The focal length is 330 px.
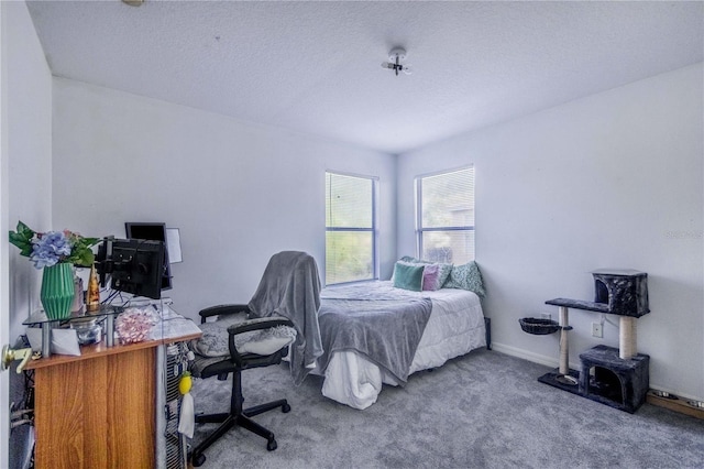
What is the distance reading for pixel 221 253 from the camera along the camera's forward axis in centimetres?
330

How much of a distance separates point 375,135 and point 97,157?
110 inches

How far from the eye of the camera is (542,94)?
2.87m

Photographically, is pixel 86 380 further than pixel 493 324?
No

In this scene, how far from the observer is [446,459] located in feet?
6.00

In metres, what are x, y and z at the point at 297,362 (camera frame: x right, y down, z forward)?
(-0.41, 0.95, 2.42)

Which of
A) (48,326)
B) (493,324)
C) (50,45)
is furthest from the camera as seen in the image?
(493,324)

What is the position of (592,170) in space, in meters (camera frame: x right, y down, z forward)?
(2.14, -0.57, 2.90)

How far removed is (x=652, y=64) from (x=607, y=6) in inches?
39.8

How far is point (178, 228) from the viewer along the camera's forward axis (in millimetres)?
3053

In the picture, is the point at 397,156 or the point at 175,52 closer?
the point at 175,52

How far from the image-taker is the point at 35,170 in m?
1.98

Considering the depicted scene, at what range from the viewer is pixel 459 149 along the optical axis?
13.1ft

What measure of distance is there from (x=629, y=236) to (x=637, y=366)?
3.34 feet

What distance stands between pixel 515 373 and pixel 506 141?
7.70 ft

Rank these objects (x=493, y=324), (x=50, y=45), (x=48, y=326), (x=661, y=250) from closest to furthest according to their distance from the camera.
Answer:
(x=48, y=326) → (x=50, y=45) → (x=661, y=250) → (x=493, y=324)

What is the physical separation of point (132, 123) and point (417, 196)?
3.34 meters

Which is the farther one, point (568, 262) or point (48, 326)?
point (568, 262)

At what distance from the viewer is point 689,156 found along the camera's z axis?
241 centimetres

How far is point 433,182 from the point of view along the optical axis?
14.3ft

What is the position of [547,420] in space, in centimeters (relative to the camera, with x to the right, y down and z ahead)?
(133, 126, 222)

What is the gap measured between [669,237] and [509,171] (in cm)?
143

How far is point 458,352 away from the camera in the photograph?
10.6 ft
